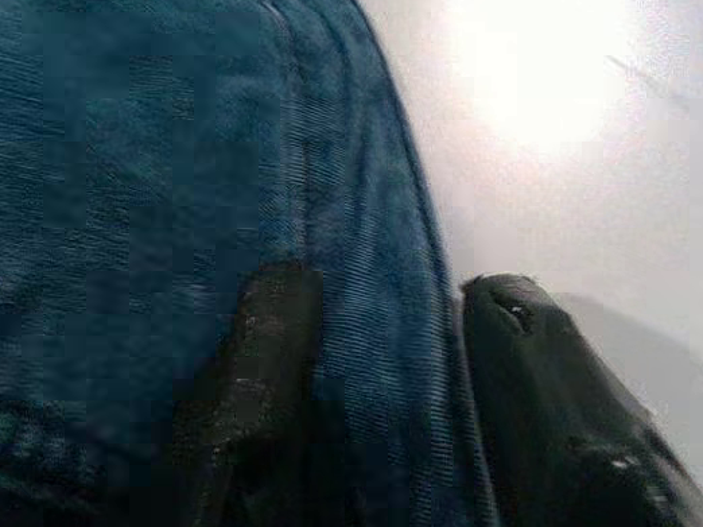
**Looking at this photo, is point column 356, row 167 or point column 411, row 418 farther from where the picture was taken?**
point column 356, row 167

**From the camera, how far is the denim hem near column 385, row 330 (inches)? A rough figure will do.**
4

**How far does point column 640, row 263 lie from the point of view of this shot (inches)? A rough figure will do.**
4

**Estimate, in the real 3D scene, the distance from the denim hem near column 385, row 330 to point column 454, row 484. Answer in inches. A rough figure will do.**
1

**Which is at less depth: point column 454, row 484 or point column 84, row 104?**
point column 454, row 484

